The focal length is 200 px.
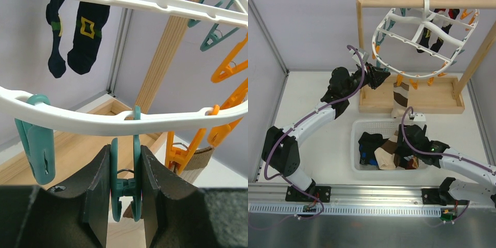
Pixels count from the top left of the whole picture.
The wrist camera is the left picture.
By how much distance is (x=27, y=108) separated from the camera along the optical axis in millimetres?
106

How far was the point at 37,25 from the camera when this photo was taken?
44.5 centimetres

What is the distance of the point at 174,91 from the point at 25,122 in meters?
0.675

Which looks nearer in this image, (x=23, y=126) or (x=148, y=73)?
(x=23, y=126)

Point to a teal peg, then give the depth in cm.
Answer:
(137,178), 12.4 cm

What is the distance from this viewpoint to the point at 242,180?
0.630 meters

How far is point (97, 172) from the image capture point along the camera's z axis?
94mm

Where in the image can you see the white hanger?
[91,121]

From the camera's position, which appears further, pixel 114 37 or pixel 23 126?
pixel 114 37

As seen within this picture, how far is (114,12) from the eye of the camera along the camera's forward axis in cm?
64.0

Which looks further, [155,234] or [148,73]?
[148,73]

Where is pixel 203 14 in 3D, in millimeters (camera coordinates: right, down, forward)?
(87, -120, 219)

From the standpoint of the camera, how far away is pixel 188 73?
2.216 feet

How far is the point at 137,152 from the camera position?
12.7 centimetres

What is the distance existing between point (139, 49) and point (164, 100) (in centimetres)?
20.8

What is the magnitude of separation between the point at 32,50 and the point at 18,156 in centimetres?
24.4

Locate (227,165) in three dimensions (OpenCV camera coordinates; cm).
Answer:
(37.3, 14.7, 71.1)

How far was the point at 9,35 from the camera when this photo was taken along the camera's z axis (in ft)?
1.340

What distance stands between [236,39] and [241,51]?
0.035 meters
